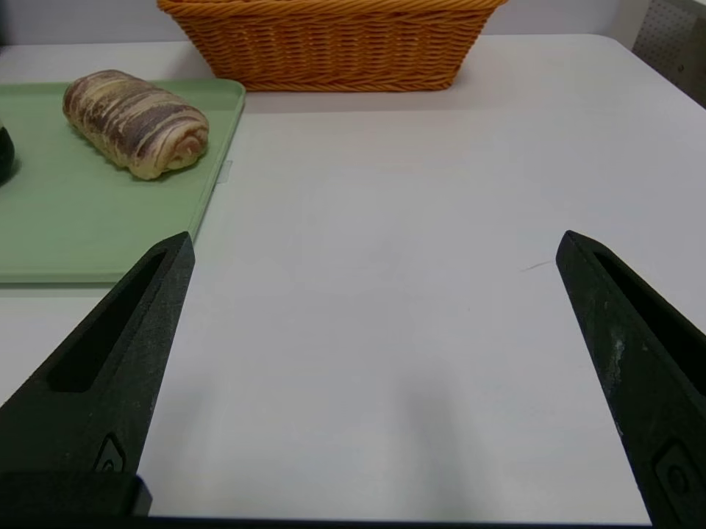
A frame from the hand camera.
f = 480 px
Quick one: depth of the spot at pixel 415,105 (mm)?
Around 430 millimeters.

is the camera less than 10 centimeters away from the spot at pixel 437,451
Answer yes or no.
No.

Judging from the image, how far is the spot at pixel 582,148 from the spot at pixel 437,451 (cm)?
Around 28.2 centimeters.

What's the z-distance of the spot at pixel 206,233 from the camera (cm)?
Around 29.4 centimeters.

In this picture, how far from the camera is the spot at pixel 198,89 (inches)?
Around 17.4 inches.

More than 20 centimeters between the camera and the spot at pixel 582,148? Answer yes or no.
Yes.

